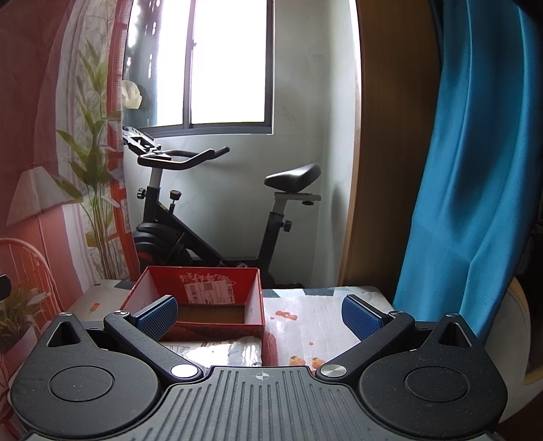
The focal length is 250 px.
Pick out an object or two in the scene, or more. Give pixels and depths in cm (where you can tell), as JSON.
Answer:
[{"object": "printed cover", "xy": [305, 326], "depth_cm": 62.2}, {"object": "black exercise bike", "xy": [188, 238], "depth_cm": 115.0}, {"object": "blue curtain", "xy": [475, 170]}, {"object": "open red cardboard box", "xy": [204, 301], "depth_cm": 67.4}]

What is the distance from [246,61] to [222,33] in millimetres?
262

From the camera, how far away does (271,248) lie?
1.16 metres

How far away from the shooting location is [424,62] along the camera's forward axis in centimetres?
54.5

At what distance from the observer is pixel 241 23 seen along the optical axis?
44.54 inches

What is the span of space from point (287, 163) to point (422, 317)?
1.03 m

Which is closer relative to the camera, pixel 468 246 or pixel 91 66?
pixel 468 246

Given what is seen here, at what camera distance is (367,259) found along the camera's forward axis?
0.81 meters

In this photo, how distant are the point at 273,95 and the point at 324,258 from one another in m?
0.90

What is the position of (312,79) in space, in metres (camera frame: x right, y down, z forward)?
(0.271, -0.826, 1.126)

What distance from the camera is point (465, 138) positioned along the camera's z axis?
33.2 centimetres

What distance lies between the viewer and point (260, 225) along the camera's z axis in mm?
1408

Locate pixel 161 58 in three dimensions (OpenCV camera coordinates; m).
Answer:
(-0.640, -1.145, 1.235)

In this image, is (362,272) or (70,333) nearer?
(70,333)

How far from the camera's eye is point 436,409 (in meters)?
0.04

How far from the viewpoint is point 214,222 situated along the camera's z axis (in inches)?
55.74

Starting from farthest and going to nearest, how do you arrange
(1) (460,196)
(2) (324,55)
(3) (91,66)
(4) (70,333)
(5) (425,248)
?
(2) (324,55) → (3) (91,66) → (5) (425,248) → (1) (460,196) → (4) (70,333)

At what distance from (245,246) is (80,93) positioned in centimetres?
114.2
